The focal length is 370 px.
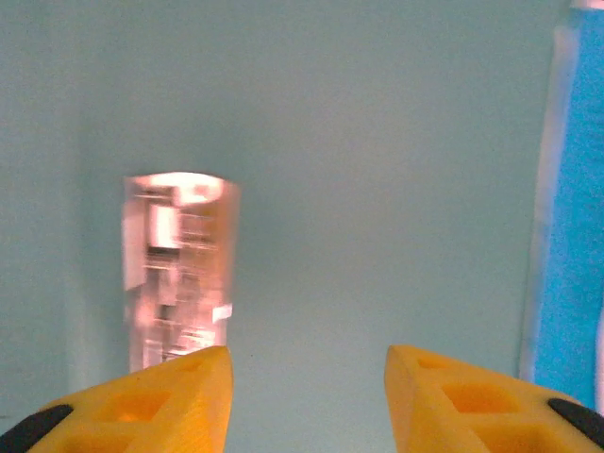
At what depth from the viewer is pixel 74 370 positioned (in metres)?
0.145

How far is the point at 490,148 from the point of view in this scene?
17.6 cm

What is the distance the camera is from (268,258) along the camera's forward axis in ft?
0.515

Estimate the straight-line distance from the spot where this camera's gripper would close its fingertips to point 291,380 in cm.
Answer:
9.0

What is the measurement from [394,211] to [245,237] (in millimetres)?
68

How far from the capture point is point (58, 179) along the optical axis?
0.128 m

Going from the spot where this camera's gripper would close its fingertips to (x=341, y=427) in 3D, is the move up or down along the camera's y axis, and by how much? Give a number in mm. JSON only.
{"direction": "down", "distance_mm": 69}

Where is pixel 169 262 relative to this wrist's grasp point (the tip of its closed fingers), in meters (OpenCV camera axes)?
(-0.054, -0.020, 0.052)

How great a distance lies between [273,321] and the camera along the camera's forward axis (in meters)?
0.165

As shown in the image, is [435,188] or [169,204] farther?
[435,188]

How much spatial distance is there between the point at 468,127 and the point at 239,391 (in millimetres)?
160

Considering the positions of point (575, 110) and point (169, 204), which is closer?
point (169, 204)

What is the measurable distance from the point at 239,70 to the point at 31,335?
126 mm

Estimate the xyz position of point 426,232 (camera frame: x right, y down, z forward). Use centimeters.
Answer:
(5.9, 0.3, 17.7)

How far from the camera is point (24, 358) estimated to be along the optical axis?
0.455ft

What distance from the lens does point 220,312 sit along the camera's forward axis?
15.6 centimetres

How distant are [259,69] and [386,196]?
7.6cm

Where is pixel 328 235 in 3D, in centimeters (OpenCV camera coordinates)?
(1.2, 0.4, 16.3)

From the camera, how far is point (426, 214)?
17.4cm

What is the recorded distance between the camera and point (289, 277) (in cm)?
16.2

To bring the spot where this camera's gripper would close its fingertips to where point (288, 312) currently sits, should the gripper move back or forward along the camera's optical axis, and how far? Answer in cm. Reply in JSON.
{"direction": "forward", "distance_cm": 7.2}

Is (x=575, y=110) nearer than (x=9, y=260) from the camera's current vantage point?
No

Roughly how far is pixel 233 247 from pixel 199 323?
0.035m

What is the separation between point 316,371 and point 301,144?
0.107 m

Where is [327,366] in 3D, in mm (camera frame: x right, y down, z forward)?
(12, 68, 179)
